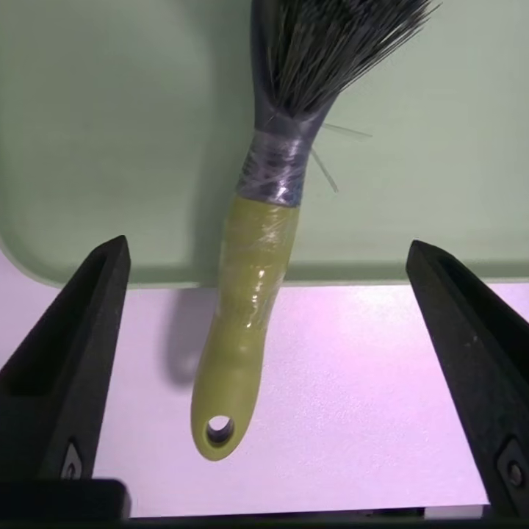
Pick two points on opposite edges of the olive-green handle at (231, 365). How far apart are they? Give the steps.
Real size ≈ 11.3 cm
Endpoints: (212, 460), (265, 203)
Size in the image = √((265 - 212)² + (460 - 203)²) = 262 px
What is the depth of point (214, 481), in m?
0.259
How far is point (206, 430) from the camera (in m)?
0.205
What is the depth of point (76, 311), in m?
0.097
